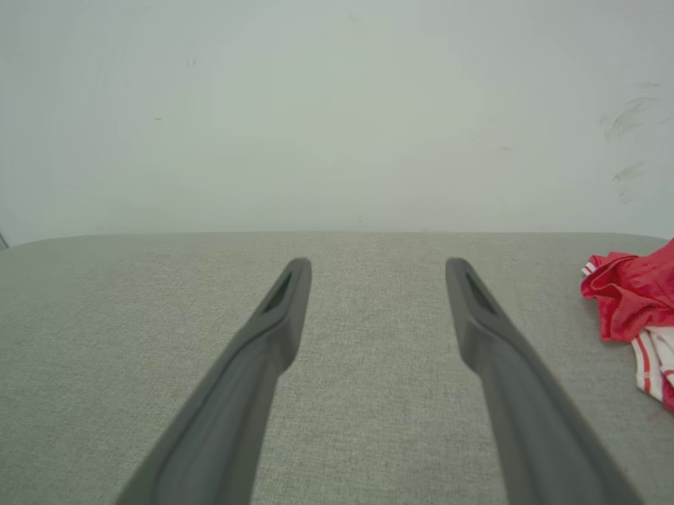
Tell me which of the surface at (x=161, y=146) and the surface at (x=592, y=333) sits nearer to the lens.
The surface at (x=592, y=333).
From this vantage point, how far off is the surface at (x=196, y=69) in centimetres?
Approx. 64.2 centimeters.
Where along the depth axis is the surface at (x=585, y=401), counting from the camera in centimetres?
Approx. 20.9 centimeters.
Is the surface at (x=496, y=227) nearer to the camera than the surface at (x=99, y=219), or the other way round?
The surface at (x=496, y=227).
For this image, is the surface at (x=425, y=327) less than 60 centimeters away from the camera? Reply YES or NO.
YES.
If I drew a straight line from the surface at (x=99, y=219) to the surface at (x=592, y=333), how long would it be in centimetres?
Approx. 100.0 centimeters.
